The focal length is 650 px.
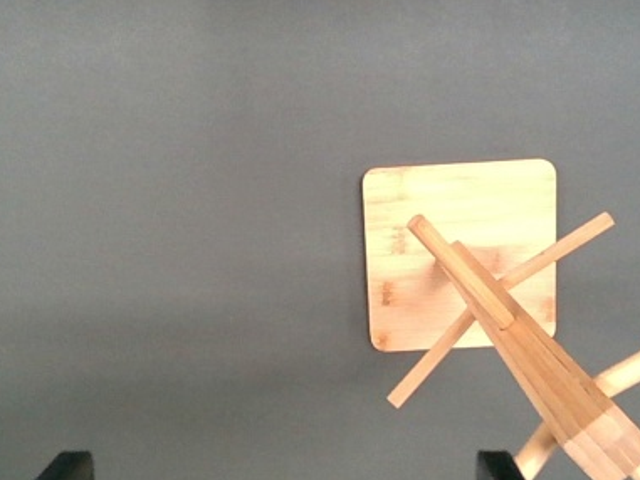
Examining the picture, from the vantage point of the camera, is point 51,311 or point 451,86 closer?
point 451,86

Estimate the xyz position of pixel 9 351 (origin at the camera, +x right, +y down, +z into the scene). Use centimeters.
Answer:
(-28.7, 10.3, 59.4)

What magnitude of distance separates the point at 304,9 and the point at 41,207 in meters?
0.286

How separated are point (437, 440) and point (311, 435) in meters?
0.116

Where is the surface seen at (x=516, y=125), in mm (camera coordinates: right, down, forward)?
(165, -97, 548)

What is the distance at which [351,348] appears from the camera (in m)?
0.584

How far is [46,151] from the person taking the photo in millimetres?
563

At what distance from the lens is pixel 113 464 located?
2.000 feet

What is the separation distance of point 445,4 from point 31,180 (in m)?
0.385

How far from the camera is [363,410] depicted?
594mm

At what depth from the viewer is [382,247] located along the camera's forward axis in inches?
21.99

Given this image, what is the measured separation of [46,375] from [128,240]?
0.498ft

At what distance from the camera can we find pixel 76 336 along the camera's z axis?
1.934 ft

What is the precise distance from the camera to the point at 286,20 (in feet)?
1.769

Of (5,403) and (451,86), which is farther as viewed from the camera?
(5,403)

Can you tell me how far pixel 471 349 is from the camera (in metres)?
0.582

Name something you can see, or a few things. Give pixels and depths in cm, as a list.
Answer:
- wooden rack (498,301): 33.2 cm
